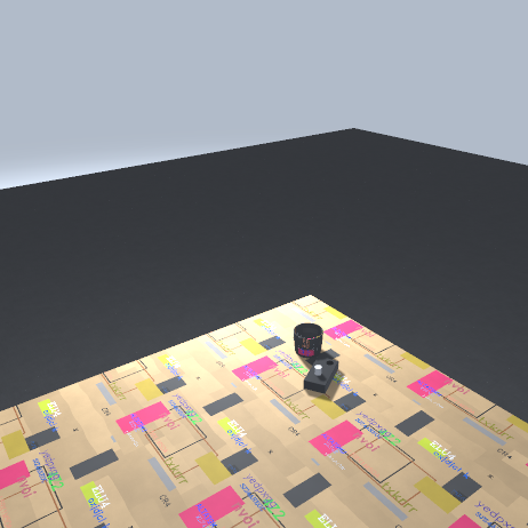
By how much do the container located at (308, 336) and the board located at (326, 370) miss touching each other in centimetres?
2.1

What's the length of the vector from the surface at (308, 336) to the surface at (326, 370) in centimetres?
12.8

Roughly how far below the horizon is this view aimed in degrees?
25

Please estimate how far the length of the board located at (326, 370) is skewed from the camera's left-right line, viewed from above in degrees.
66

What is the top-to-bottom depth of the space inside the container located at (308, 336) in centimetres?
4.7

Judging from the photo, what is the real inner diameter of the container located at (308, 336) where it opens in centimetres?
5.9

